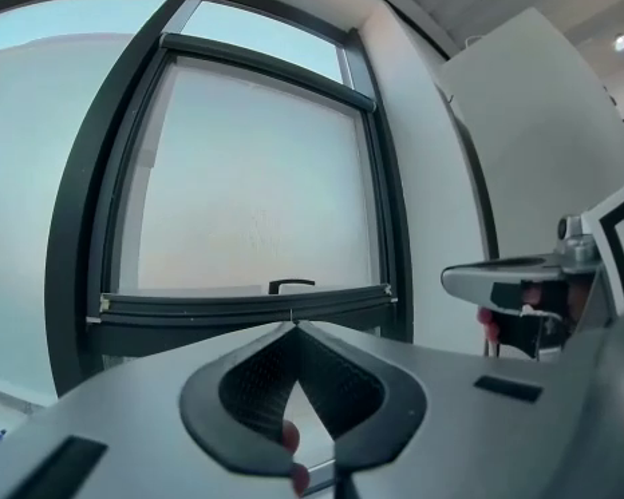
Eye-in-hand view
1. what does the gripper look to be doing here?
facing a window blind, maybe to move it
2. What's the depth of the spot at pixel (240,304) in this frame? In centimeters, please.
44.2 cm.
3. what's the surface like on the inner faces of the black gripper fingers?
textured with small dots or bumps
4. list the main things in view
gripper jaws, window, roller blind, window handle, wall, fingertips, mirror
